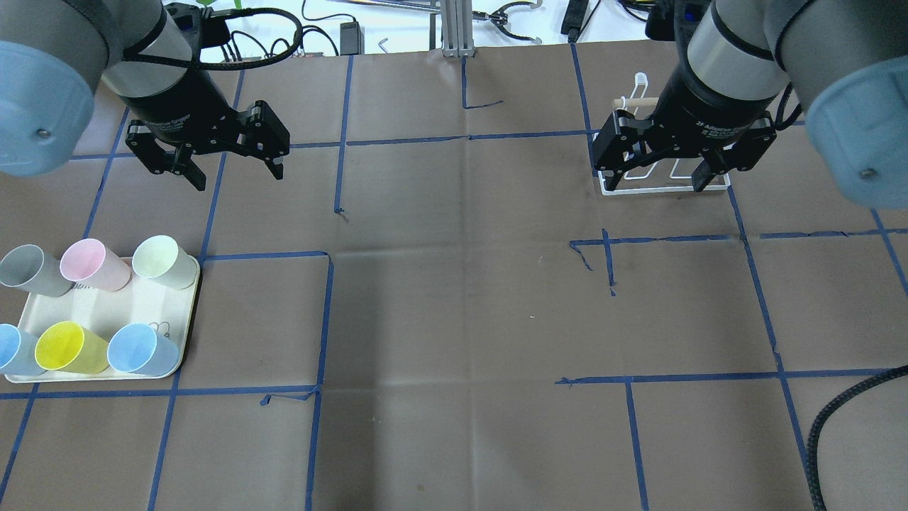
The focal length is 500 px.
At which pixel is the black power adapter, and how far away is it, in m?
(352, 34), 1.216 m
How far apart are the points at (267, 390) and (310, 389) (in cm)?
6.9
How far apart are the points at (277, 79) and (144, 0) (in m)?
0.759
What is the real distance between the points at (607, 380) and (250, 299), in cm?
61.5
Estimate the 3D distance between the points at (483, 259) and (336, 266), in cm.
26.2
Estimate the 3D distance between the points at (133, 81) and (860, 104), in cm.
47.7
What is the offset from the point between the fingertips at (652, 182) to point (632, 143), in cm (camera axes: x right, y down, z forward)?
-4.1, -2.9, -5.6
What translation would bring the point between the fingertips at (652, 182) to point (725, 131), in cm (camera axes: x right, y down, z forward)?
0.0, -1.8, -14.2
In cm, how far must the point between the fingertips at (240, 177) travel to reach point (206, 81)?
15.3
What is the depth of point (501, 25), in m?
1.211
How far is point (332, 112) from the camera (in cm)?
103.2
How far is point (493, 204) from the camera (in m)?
0.914
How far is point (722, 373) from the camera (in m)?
0.772
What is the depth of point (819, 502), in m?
0.692
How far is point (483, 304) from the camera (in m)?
0.838
